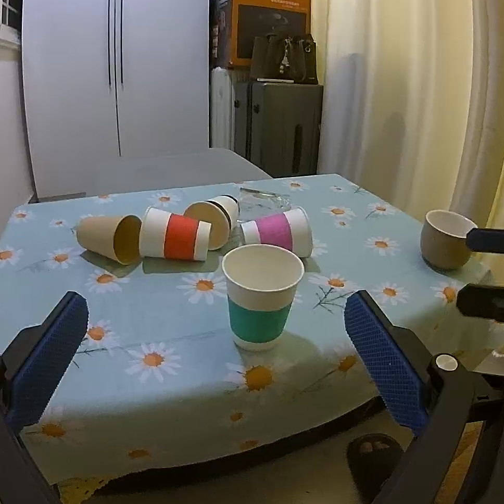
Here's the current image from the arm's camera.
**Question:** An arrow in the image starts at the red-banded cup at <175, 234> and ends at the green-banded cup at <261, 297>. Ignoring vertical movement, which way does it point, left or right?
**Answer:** Right.

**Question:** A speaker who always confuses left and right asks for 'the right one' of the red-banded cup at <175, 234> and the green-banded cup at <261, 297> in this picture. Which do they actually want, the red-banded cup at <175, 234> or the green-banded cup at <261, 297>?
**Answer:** The red-banded cup.

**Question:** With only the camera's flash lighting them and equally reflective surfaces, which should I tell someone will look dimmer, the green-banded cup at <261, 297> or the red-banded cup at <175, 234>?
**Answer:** The red-banded cup.

